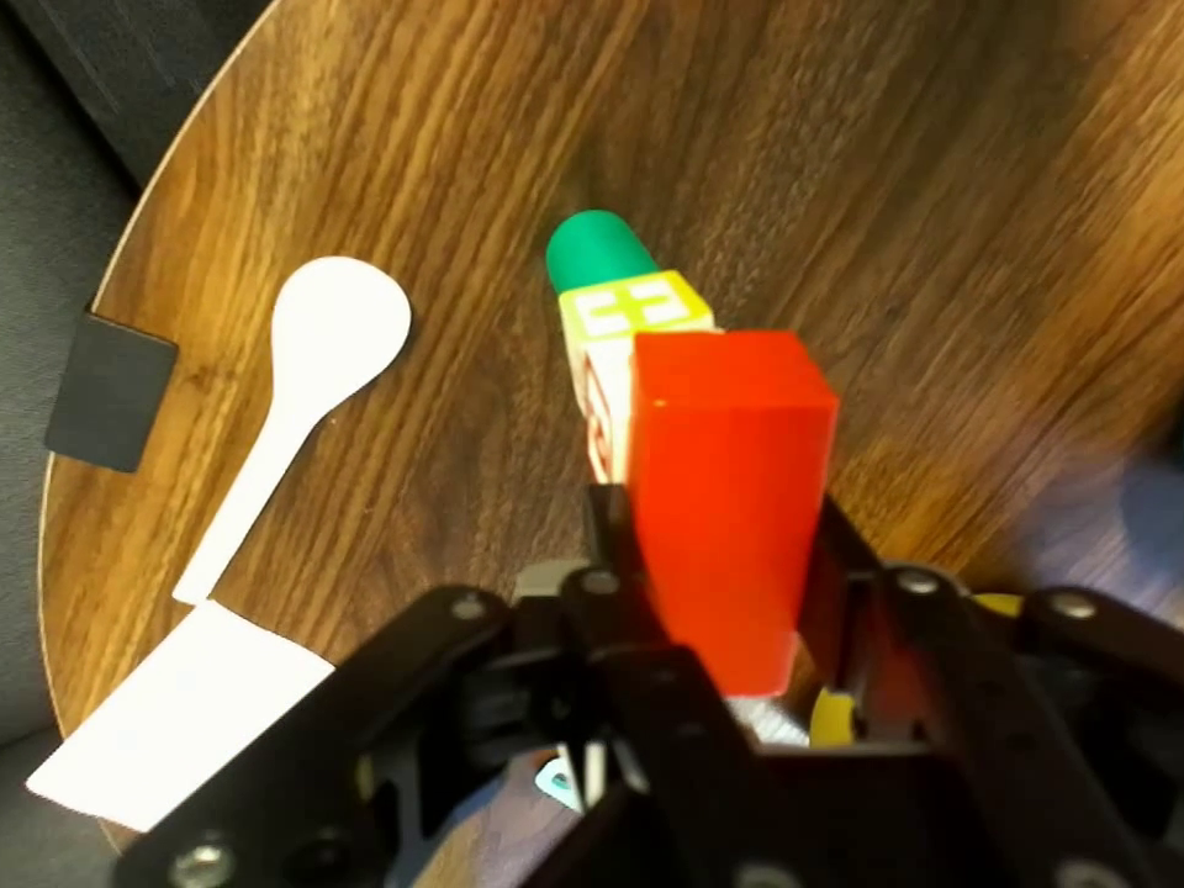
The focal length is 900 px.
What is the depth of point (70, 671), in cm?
33.3
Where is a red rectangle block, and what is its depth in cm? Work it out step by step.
Pixel: (736, 402)
Opposite edges: (633, 507), (816, 516)
Span in the image = √((816 - 633)² + (516 - 507)²) = 183 px
Physical span ≈ 3.0 cm
Depth = focal length · physical span / span in the image = 900 · 3.0 / 183 = 14.8 cm
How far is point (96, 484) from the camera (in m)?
0.292
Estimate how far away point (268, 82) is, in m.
0.237
